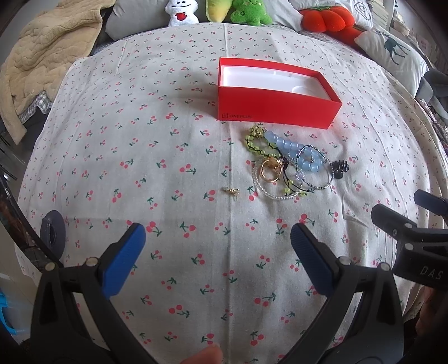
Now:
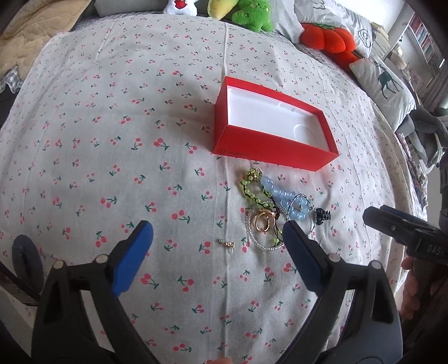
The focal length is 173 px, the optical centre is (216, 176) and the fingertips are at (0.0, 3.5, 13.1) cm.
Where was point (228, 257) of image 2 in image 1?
[233, 204]
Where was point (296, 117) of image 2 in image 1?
[294, 81]
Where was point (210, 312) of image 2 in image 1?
[212, 266]
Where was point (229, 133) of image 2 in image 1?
[224, 95]
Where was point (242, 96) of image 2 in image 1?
[237, 70]
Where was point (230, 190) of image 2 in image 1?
[233, 144]
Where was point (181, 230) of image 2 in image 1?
[187, 181]
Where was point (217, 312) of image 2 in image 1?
[220, 265]
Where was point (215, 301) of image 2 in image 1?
[217, 251]
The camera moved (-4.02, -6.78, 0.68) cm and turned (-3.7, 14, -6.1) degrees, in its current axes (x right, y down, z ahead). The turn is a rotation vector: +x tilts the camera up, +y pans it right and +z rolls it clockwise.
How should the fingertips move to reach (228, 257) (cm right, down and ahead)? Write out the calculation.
Same point in image 1: (233, 204)
Lens distortion: too large to triangulate
Depth by eye ≈ 16.6 cm
Right of the camera ≈ 1.3 cm
Down from the camera ≈ 8.5 cm
Offset = (right, down, depth) - fingertips = (1.3, 8.5, 16.6) - (0.0, 3.5, 13.1) = (1.3, 5.0, 3.5) cm
Between the fingers? no
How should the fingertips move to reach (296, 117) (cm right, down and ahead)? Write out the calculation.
Same point in image 1: (294, 81)
Lens distortion: too large to triangulate
Depth by eye ≈ 24.1 cm
Right of the camera ≈ 12.6 cm
Down from the camera ≈ -9.4 cm
Offset = (right, down, depth) - fingertips = (12.6, -9.4, 24.1) - (0.0, 3.5, 13.1) = (12.6, -12.9, 11.0) cm
Between the fingers? no
